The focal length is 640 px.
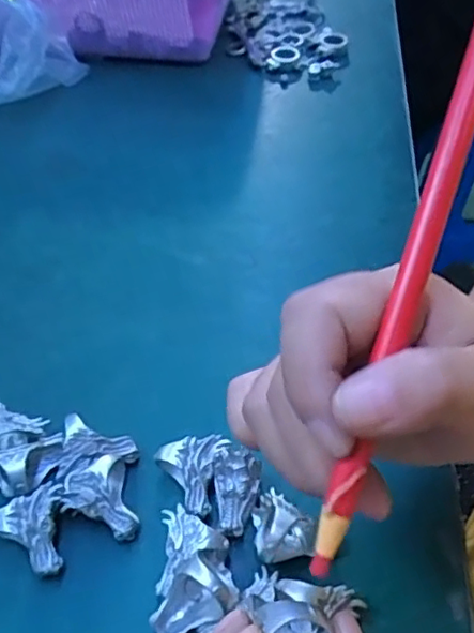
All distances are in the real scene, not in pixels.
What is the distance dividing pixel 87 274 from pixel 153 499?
0.171m

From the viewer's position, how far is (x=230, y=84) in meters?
0.544

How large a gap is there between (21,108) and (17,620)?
1.335ft

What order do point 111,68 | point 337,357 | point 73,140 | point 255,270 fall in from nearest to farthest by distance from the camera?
point 337,357, point 255,270, point 73,140, point 111,68

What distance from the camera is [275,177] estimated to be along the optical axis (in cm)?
48.0

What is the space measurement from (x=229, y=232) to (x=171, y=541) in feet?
0.742

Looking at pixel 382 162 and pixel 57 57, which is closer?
pixel 382 162

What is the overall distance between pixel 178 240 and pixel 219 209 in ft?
0.133

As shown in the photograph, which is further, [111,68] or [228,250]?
[111,68]

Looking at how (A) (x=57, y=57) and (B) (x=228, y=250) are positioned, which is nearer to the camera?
(B) (x=228, y=250)

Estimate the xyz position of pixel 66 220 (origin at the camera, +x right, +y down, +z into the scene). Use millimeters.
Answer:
(-120, -68, 462)

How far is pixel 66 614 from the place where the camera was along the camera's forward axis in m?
0.274

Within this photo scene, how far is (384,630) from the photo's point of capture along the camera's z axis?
263 millimetres

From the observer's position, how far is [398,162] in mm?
475

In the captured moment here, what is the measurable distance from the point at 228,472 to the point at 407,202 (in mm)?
243

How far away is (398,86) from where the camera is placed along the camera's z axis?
53.2 cm

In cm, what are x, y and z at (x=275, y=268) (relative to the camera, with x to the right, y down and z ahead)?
(2.5, -3.1, 42.1)

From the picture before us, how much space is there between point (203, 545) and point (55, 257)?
0.241 m

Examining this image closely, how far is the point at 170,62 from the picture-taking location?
580 millimetres

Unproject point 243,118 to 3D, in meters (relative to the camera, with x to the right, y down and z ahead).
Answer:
(0.005, -0.155, 0.513)

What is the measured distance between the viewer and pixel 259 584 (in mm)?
266

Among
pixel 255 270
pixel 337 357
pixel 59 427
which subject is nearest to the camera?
pixel 337 357

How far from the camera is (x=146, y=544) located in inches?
11.56
